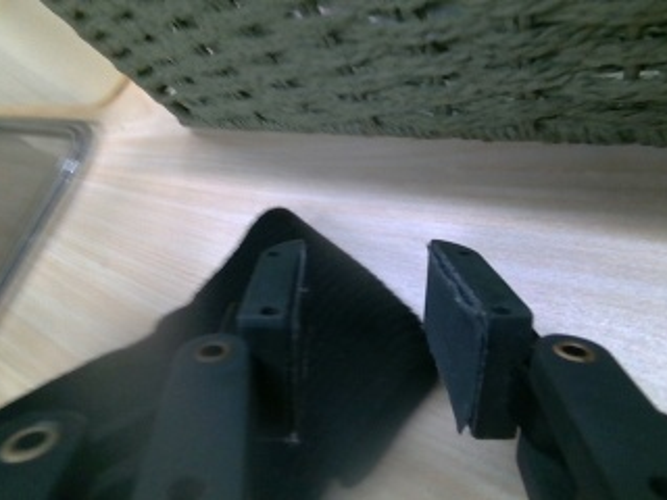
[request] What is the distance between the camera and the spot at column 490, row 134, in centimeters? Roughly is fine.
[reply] Maybe 13 cm.
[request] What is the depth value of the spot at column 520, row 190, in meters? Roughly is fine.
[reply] Approximately 0.13 m.
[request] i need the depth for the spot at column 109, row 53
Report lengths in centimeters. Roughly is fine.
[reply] 19 cm or so.
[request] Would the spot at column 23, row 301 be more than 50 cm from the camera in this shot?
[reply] No
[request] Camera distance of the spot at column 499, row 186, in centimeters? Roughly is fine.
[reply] The camera is 13 cm from the spot at column 499, row 186.
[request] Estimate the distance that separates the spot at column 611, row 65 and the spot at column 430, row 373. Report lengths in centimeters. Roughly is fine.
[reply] About 8 cm.
